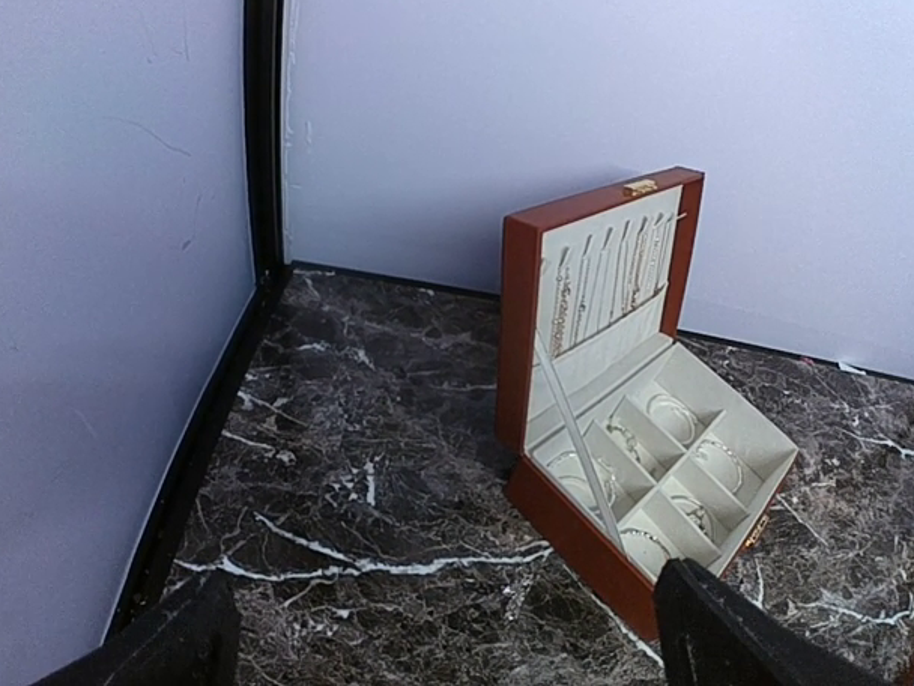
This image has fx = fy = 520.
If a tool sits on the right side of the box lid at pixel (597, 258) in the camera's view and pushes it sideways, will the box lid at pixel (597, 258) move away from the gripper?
No
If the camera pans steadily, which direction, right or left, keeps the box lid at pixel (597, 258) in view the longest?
Right
